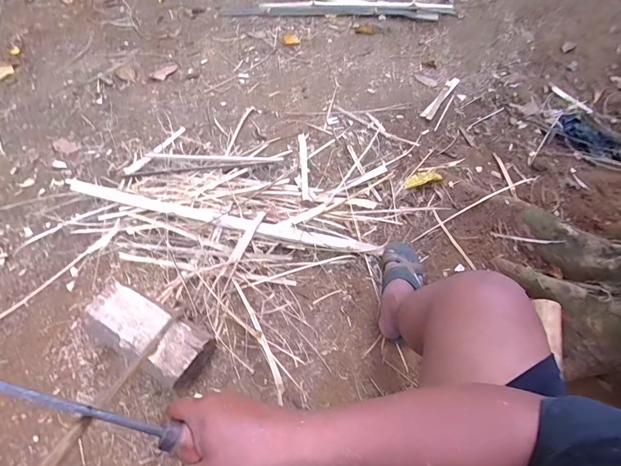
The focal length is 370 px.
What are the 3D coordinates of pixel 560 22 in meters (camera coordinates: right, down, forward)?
(1.130, -0.953, 1.671)

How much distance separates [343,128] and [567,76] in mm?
974

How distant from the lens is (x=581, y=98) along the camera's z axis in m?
1.472

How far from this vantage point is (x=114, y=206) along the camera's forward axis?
1.044m

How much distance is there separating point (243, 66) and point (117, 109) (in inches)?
19.62

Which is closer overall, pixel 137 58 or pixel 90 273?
pixel 90 273

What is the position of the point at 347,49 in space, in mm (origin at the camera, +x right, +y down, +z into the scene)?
(154, -766, 1542)

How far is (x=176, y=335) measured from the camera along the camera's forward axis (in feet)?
2.535

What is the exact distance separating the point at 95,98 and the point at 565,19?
204.0cm

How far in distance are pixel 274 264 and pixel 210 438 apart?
26.82 inches

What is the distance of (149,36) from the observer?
158.6 centimetres

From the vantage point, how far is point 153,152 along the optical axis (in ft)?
3.884

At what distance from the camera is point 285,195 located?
1107 millimetres

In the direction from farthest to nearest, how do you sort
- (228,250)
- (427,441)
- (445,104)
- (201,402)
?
(445,104), (228,250), (201,402), (427,441)

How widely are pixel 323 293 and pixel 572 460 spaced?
746mm

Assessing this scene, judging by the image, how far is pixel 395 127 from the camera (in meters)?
1.358

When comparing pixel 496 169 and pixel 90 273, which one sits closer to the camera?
pixel 90 273

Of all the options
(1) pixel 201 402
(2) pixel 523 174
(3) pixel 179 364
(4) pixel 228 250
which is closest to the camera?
(1) pixel 201 402

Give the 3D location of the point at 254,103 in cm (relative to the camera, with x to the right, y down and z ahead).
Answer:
(-20.6, -47.1, 135.0)

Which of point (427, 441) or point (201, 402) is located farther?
point (201, 402)

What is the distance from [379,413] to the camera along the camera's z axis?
0.311 m

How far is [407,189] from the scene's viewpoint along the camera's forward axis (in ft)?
3.855

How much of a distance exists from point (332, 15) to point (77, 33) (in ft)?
3.637
